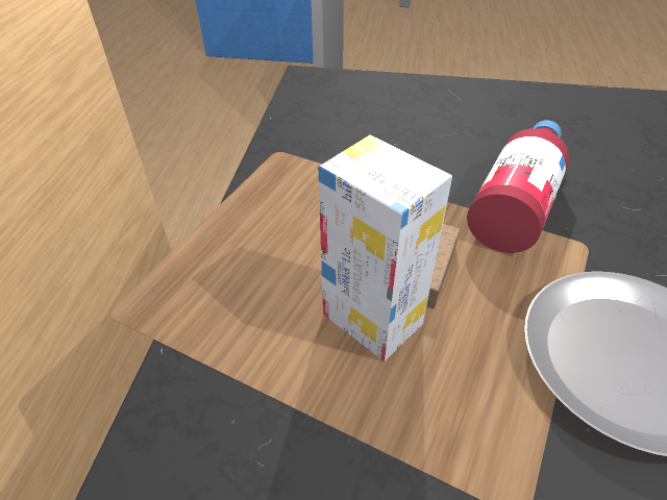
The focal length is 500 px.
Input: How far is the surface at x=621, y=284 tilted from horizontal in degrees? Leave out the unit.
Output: 32
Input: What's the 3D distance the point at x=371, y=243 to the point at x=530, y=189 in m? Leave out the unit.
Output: 0.20
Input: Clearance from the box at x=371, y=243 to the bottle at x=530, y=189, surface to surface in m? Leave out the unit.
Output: 0.11
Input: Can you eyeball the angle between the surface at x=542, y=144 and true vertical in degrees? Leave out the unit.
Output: 82
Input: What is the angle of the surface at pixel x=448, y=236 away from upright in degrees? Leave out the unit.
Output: 90
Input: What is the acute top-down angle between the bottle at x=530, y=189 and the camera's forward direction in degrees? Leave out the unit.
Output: 30
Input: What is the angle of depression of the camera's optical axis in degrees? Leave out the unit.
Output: 45
